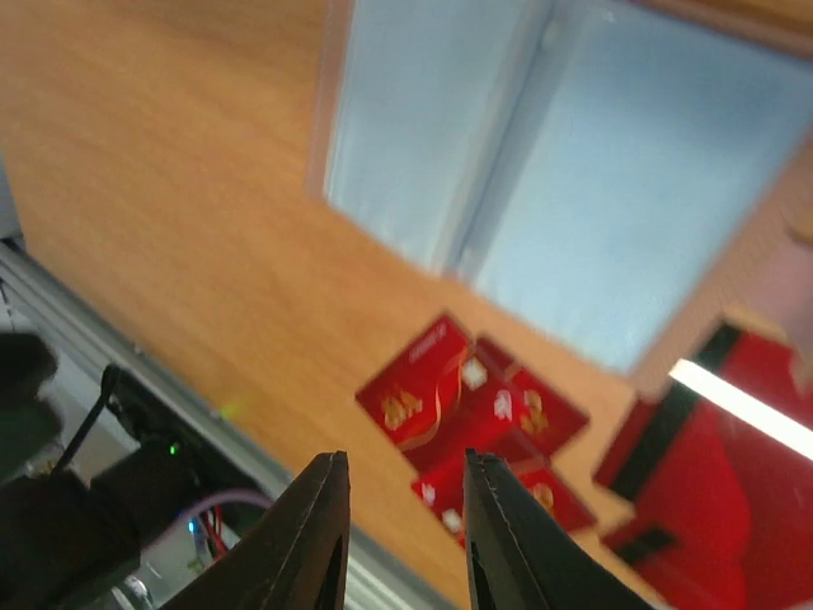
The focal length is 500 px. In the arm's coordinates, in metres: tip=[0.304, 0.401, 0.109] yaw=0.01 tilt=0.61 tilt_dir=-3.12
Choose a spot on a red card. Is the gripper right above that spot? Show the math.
Red card: at (551, 422)
Where the gripper would land: (565, 304)
Offset right in the image: about -0.001 m
Offset up in the image: about -0.056 m
Image right, in the arm's axes = (cos(yaw), sin(yaw)) = (cos(0.01), sin(0.01)) = (1.000, 0.010)
Image up, in the arm's axes = (-sin(yaw), cos(yaw)) = (-0.010, 1.000)
Move = offset right * image right + offset up * image up = -0.001 * (1.000, 0.010) + (-0.056) * (-0.010, 1.000) = (0.000, -0.056) m
Goal = tip + move = (0.304, 0.401) + (0.000, -0.056) = (0.304, 0.345) m
Length of the move = sqrt(0.000^2 + (-0.056)^2) = 0.056 m
Lined up (within 0.02 m)? 0.056 >= 0.02, so no
